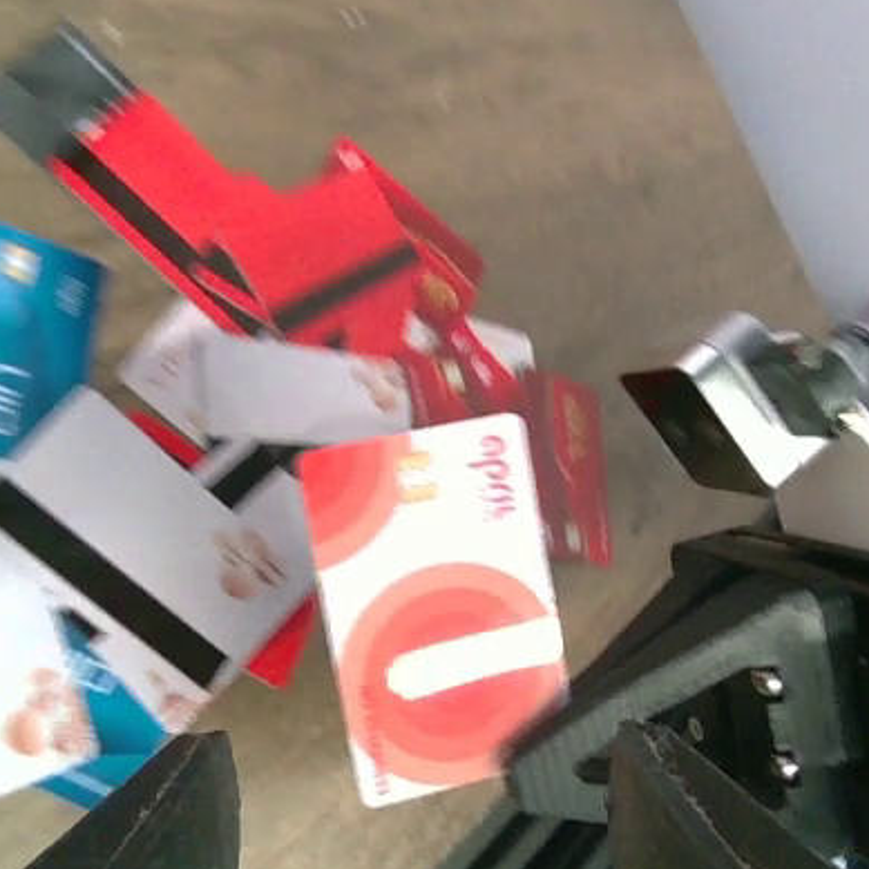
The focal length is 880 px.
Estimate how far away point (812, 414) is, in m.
0.201
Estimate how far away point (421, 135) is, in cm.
39.5
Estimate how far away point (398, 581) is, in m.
0.201
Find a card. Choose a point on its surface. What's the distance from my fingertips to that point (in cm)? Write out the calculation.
Where the fingertips would meet: at (425, 780), depth ≈ 9.5 cm
Card: at (427, 543), depth ≈ 20.3 cm
Ahead = object depth − fingertip depth = 20.3 − 9.5 = 10.8 cm
Right of the fingertips ≈ 0.1 cm
Down from the fingertips ≈ -1.6 cm
Distance = √(ahead² + right² + down²) = √(10.8² + 0.1² + (-1.6)²) = 10.9 cm
